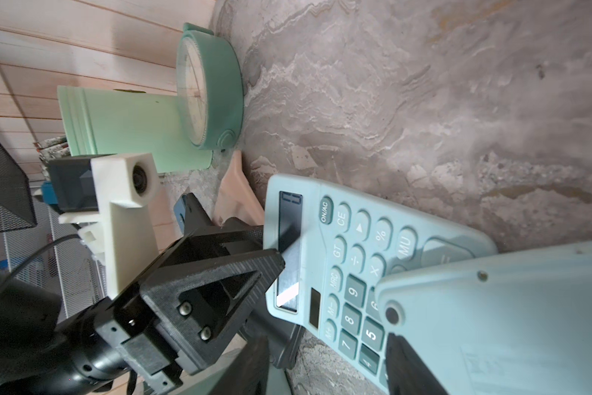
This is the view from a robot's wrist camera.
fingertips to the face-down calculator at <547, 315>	Right by 79 millimeters / up by 14 millimeters / forward by 3 millimeters
